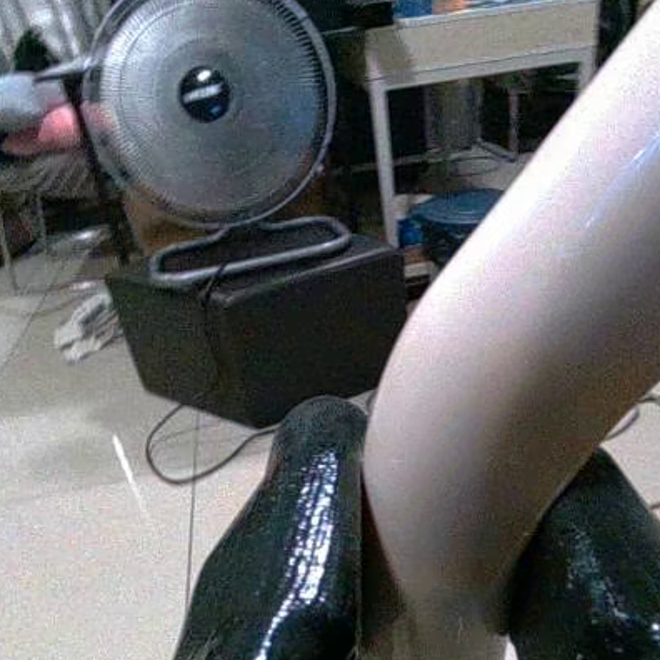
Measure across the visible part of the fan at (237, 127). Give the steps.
True size ≈ 41.4 cm
Endpoints: (96, 144), (332, 117)
Size in pixels = √((332 − 96)² + (144 − 117)²) = 238 px
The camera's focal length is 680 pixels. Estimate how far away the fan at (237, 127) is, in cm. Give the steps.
Depth = focal length × true size / size in pixels = 680 × 41.4 / 238 = 118.3 cm
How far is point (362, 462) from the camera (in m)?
0.07
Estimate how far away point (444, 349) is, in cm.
6.4
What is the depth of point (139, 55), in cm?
113.9
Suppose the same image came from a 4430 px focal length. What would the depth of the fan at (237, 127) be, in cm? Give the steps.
Depth = focal length × true size / size in pixels = 4430 × 41.4 / 238 = 770.6 cm
